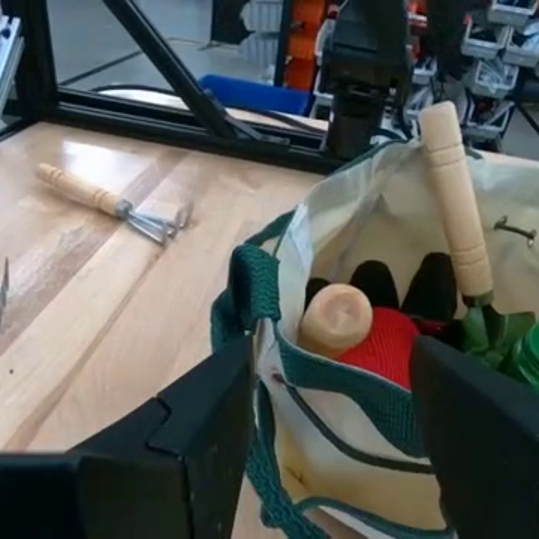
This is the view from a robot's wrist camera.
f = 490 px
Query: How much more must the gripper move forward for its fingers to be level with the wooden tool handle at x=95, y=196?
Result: ~30.5 cm
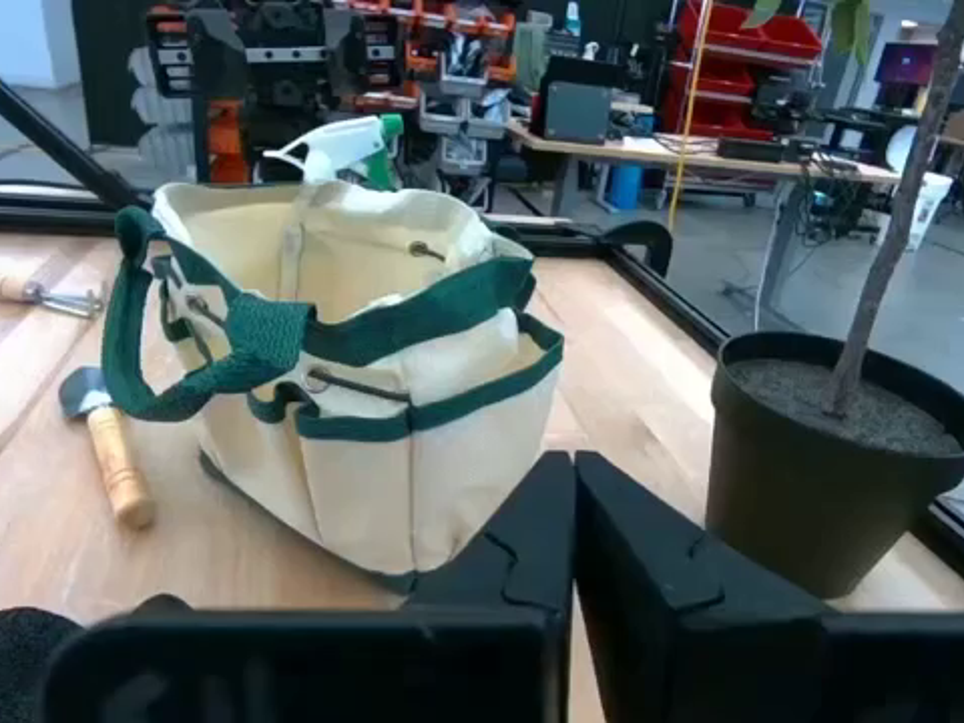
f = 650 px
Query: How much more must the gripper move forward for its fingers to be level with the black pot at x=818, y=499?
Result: ~14.8 cm
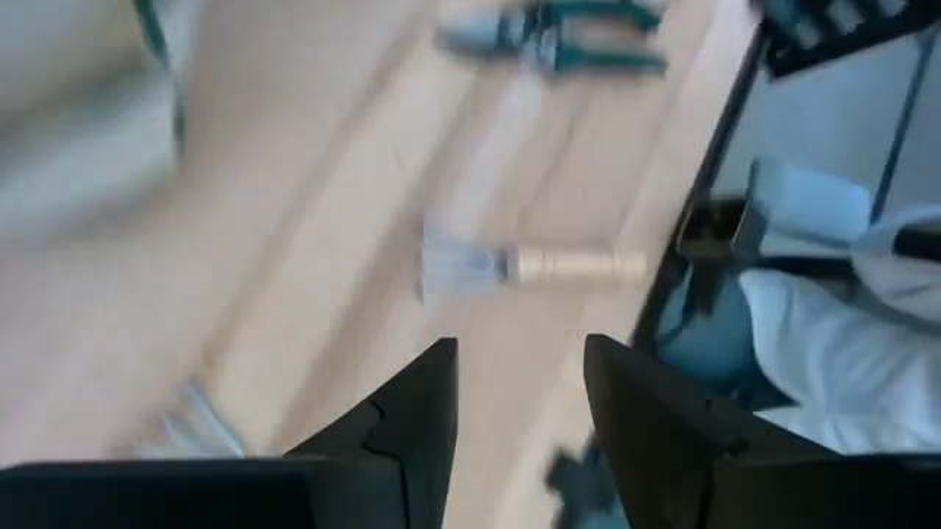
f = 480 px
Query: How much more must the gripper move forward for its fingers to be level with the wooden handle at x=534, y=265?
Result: ~16.1 cm
